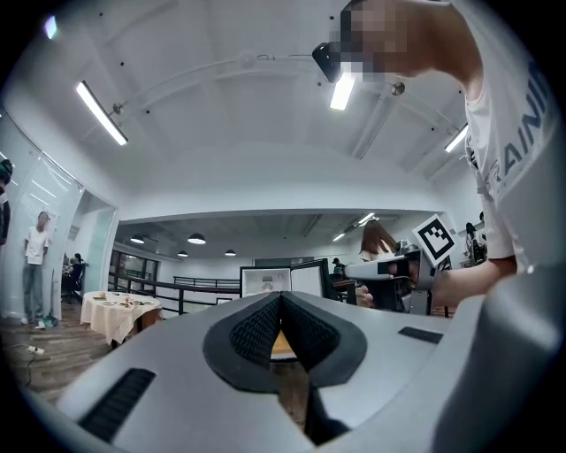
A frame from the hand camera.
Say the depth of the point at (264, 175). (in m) Looks like 2.338 m.
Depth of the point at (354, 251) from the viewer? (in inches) I'd say 215.5 in.
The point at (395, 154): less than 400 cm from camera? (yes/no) yes
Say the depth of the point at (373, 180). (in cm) Looks like 244.3 cm.
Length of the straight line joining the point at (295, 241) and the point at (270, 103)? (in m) The distance is about 4.874 m.
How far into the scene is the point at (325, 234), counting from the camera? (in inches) It's about 229.6 in away.
